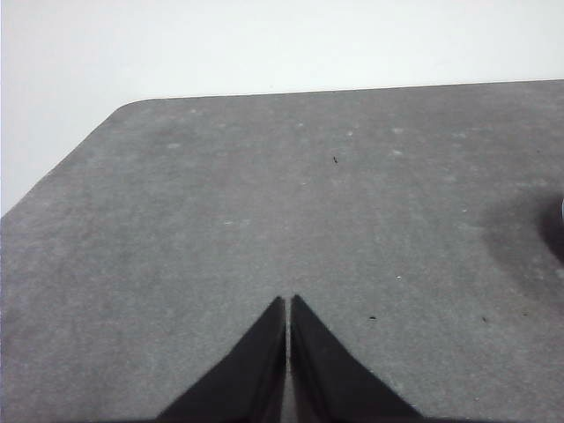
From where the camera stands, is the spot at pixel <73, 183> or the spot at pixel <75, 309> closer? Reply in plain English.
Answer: The spot at pixel <75, 309> is nearer the lens.
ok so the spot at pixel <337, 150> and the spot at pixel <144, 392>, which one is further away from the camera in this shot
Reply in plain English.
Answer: I think the spot at pixel <337, 150>.
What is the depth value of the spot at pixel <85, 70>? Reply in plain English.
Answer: I'd estimate 67.3 centimeters.
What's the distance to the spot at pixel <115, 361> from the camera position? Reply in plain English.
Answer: Looks like 25.1 centimeters.
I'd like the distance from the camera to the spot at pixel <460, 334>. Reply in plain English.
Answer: The depth is 25.6 centimeters.
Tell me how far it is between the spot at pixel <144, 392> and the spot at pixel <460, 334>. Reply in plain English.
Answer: Best guess: 19.6 centimeters.
